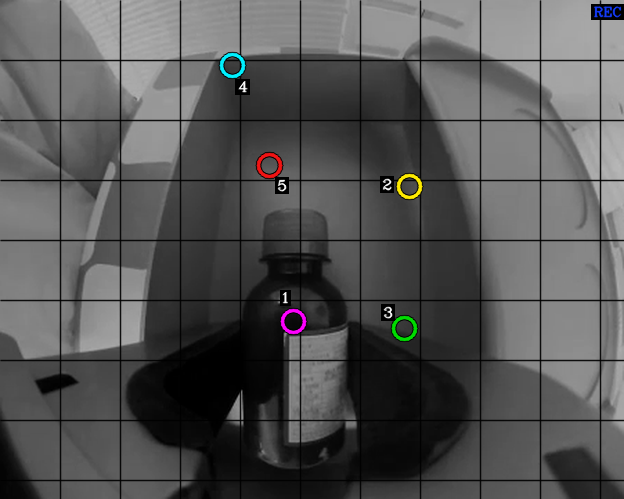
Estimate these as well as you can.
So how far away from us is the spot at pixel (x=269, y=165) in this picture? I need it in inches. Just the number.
4.8
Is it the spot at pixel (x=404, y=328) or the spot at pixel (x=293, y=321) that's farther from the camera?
spot at pixel (x=404, y=328)
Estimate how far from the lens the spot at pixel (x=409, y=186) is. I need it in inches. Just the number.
4.8
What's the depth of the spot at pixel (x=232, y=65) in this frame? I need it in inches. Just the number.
3.4
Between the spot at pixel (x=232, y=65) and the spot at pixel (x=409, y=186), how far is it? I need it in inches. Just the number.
5.1
